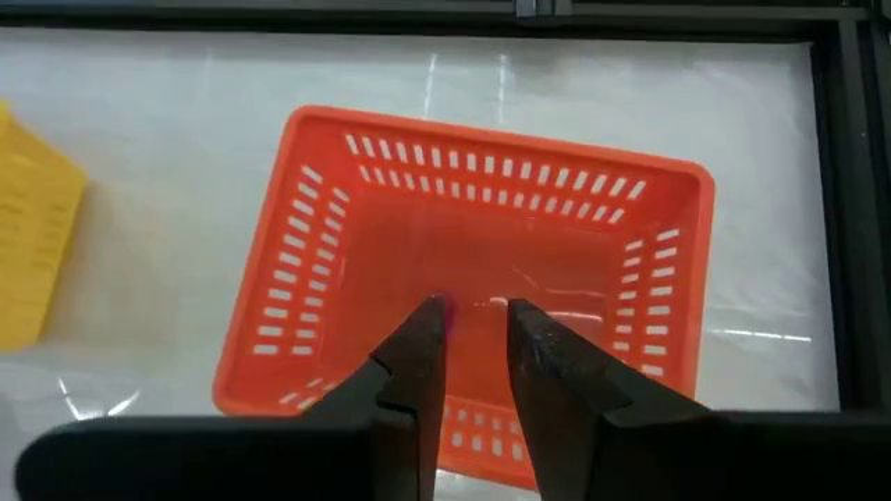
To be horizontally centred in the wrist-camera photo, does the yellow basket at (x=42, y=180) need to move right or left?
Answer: Right.
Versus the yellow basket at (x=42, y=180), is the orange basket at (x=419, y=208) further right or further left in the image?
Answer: Right.
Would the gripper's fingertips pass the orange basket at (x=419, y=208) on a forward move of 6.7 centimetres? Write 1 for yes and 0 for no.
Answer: 0
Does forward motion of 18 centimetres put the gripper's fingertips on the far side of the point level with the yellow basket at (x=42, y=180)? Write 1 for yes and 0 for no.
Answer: 1
